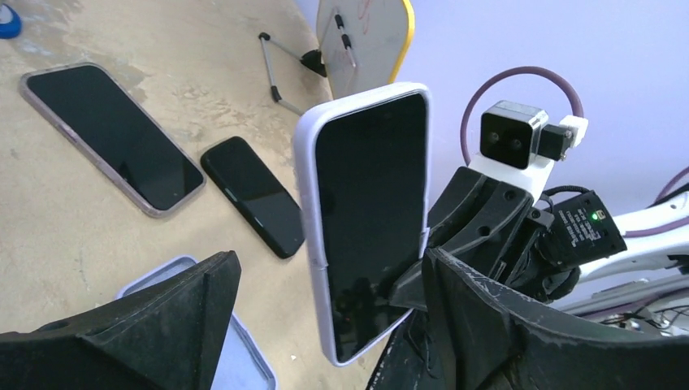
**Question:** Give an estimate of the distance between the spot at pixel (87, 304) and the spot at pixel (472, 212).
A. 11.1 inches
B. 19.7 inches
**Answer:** A.

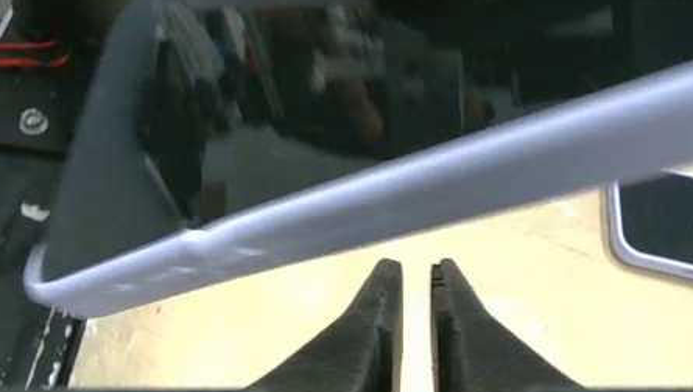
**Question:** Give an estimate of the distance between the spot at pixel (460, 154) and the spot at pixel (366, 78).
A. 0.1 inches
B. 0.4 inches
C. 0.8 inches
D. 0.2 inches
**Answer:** C.

